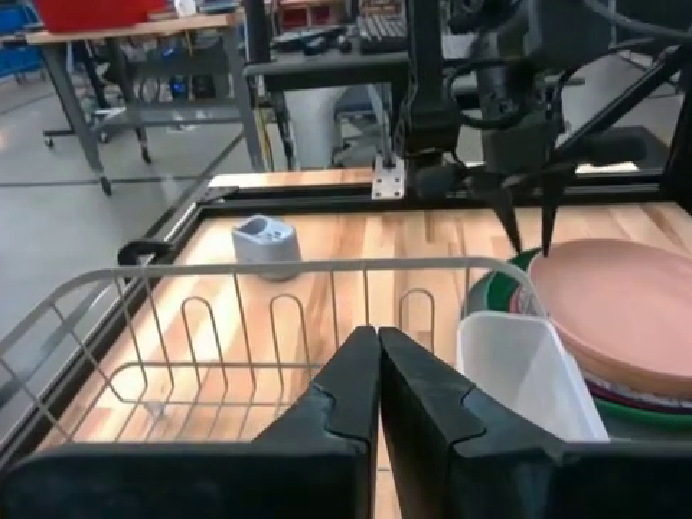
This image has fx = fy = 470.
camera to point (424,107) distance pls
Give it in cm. I'd estimate 63.7 centimeters.
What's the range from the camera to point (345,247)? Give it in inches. 25.9 inches, roughly.
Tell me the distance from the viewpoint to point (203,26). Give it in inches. The camera is 91.4 inches from point (203,26).
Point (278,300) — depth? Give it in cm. I'd say 56.4 centimeters.
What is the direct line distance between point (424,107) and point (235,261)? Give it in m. ~0.333 meters
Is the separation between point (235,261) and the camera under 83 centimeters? Yes.
